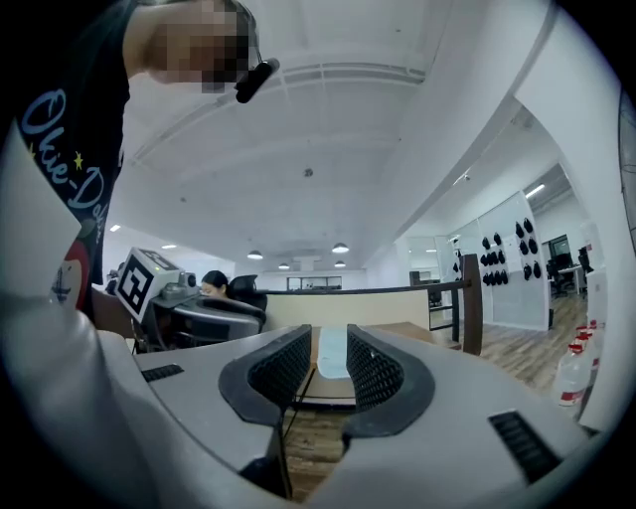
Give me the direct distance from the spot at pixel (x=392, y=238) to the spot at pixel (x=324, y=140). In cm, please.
272.2 cm.

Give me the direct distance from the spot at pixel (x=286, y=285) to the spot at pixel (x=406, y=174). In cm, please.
580.6 cm.

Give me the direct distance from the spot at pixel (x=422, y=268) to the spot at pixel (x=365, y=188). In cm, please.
260.5 cm.

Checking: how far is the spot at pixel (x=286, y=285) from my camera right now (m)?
6.305 m.

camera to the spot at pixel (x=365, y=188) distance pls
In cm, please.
355.6 cm.

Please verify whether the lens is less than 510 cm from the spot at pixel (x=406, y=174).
Yes.

